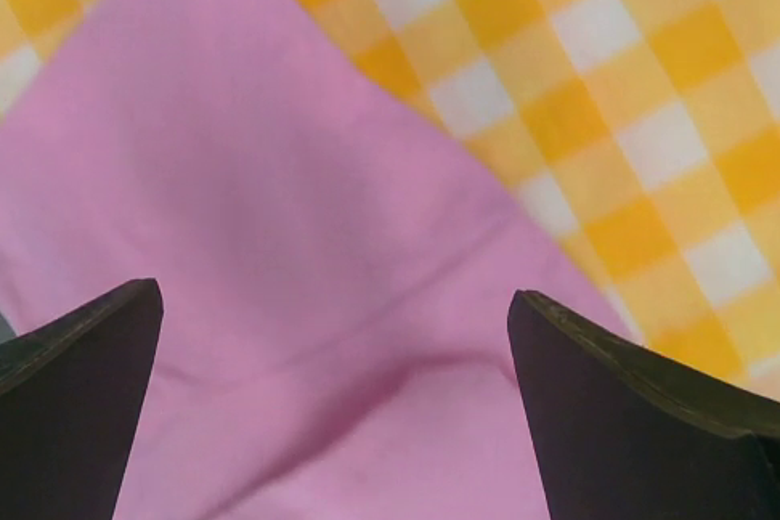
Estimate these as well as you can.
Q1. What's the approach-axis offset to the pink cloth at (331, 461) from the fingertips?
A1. 0.5 centimetres

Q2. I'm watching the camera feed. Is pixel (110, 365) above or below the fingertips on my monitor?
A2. below

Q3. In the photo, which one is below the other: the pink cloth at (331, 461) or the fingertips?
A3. the pink cloth at (331, 461)

